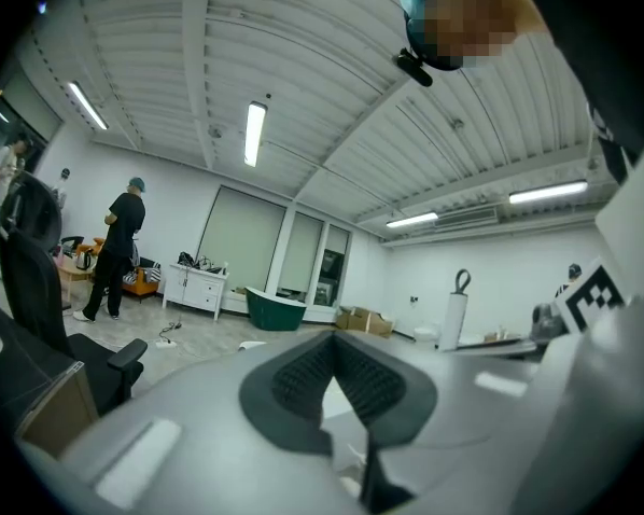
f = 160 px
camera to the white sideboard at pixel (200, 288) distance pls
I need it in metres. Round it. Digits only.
2.2

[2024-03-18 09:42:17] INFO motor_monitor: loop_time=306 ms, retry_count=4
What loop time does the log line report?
306 ms

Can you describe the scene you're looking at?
I'm looking across a bright, white-walled room with a ribbed white ceiling and long strip lights, with a pale surface and a dark gripper close in front of me. Further back there are furnishings along the walls and several people around the room. A person's arm reaches in from the upper right, with the hand blurred out.

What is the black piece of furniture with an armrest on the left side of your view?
An office chair.

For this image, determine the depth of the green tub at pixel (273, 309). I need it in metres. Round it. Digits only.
2.6

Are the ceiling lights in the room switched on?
Yes, they're on.

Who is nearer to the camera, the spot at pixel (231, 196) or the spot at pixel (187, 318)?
spot at pixel (187, 318)

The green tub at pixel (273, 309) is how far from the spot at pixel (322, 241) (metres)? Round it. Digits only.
1.9

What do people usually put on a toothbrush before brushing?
Toothpaste.

